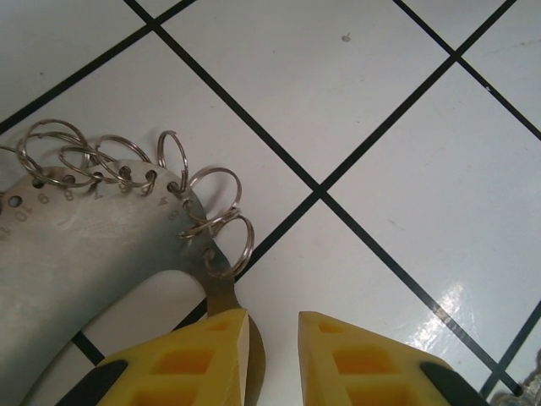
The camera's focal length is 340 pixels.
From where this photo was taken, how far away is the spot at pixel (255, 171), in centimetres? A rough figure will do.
Roughly 13 cm from the viewpoint.

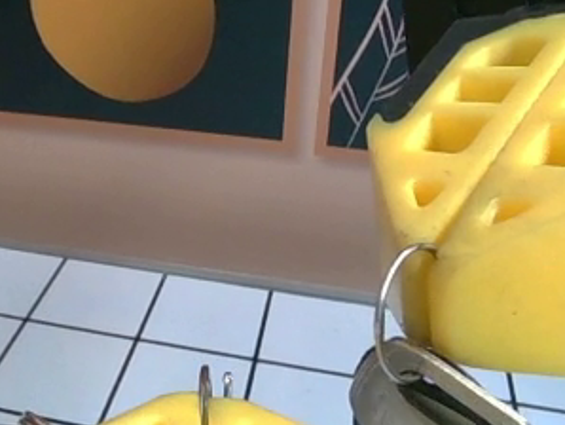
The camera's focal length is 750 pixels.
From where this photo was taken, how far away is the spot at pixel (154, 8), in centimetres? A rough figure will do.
Roughly 67 cm from the viewpoint.

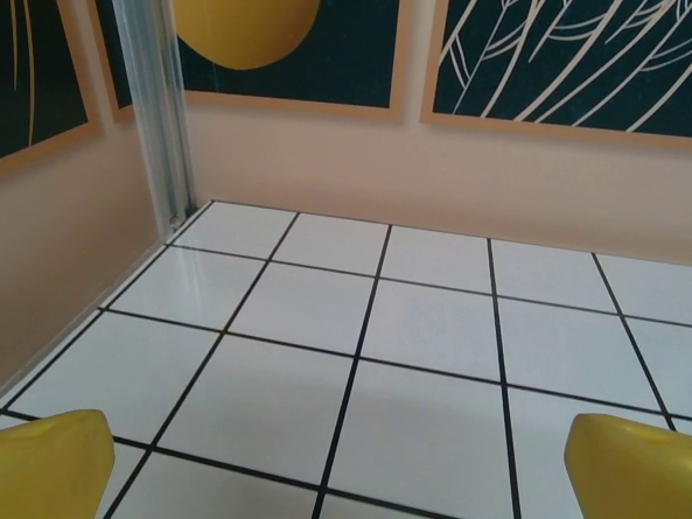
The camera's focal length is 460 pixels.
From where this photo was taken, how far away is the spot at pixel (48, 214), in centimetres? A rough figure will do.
Roughly 36 cm from the viewpoint.

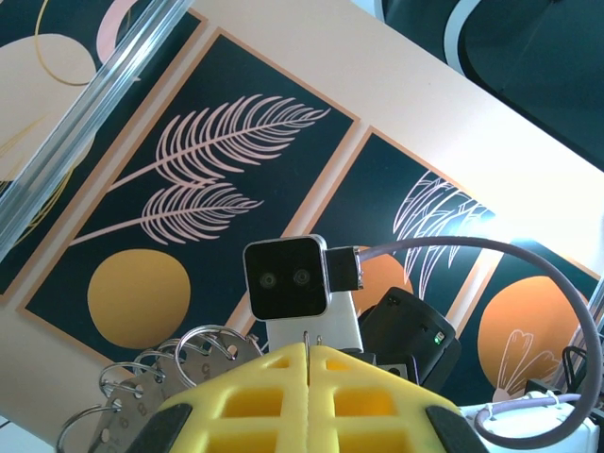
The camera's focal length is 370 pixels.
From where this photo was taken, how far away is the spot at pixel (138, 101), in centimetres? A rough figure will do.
Roughly 69 cm from the viewpoint.

